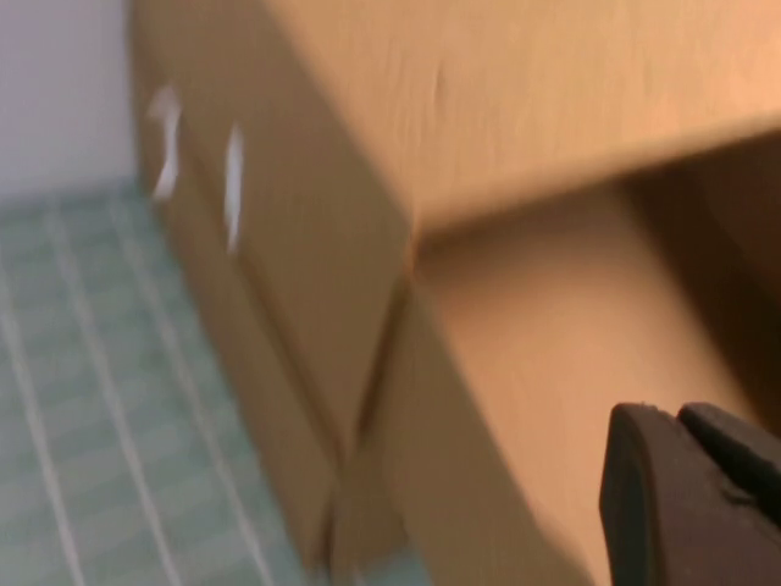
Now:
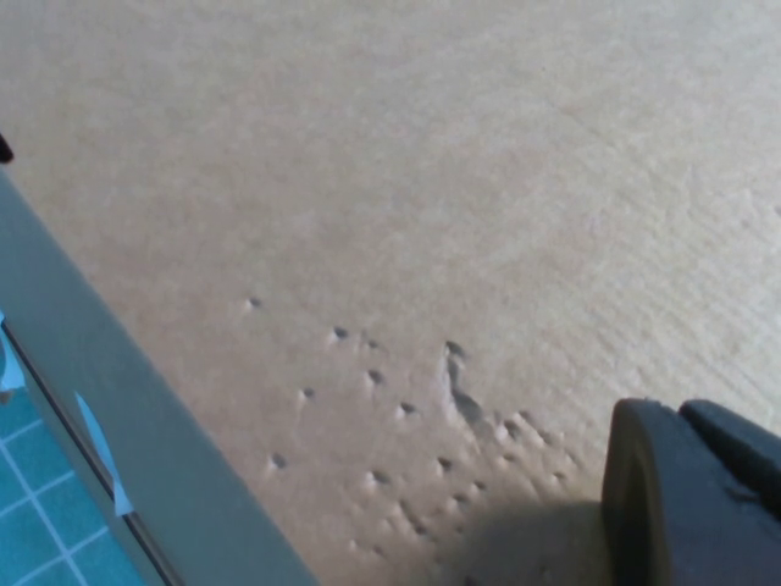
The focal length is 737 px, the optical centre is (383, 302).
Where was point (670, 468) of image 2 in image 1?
on the gripper
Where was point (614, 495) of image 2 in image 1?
on the gripper
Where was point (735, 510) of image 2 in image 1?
on the gripper
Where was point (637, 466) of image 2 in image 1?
on the gripper
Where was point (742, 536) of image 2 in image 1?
on the gripper
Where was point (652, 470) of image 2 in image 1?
on the gripper
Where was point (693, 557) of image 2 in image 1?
on the gripper
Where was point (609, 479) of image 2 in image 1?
on the gripper
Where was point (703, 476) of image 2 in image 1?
on the gripper
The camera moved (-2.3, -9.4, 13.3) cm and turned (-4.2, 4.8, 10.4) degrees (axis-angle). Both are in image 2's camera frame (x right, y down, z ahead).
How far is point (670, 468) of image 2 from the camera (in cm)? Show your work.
Same point in image 1: it moves with the camera, so can't triangulate
Estimated depth ≈ 9.3 cm
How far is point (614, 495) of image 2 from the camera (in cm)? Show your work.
Same point in image 1: it moves with the camera, so can't triangulate
Estimated depth ≈ 11.2 cm
